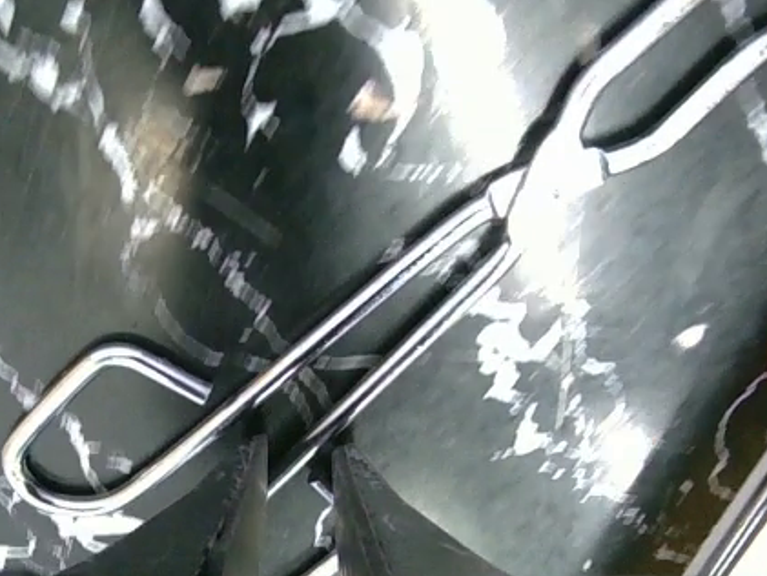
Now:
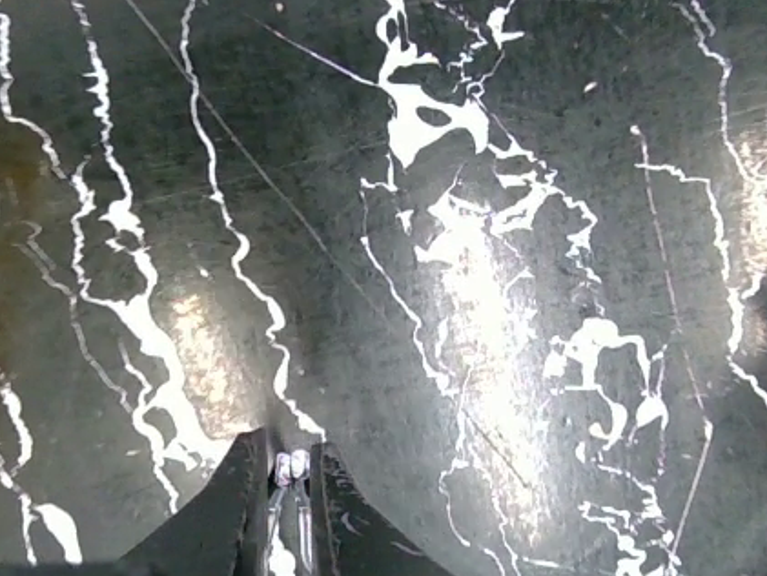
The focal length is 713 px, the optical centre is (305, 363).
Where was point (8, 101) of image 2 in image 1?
out of view
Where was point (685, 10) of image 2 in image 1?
out of view
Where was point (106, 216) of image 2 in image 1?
out of view
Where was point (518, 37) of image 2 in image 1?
out of view
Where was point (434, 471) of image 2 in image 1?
[108, 251]
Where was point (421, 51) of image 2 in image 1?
out of view
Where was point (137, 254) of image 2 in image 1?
out of view
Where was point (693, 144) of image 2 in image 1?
out of view
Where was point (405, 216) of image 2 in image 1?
out of view
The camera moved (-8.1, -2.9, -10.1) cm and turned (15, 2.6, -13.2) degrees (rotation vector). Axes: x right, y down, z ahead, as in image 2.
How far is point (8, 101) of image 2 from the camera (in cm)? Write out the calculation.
Match in image 1: out of view, so can't triangulate
Depth by eye ≈ 20.1 cm
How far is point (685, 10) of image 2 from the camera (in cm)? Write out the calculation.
Match in image 1: out of view, so can't triangulate
Depth by eye ≈ 18.7 cm
